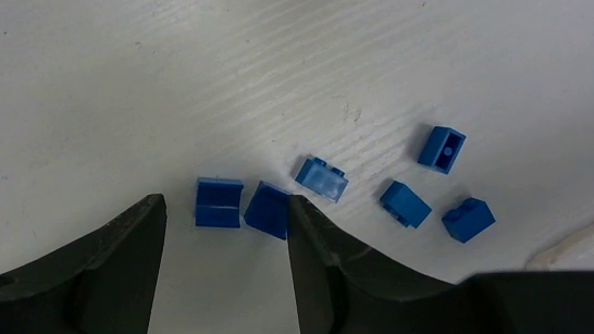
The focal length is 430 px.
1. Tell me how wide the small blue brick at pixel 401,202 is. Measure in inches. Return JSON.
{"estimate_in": 0.5}
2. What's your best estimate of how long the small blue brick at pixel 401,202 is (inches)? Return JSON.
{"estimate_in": 0.7}
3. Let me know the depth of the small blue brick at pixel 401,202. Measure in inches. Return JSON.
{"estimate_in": 6.3}
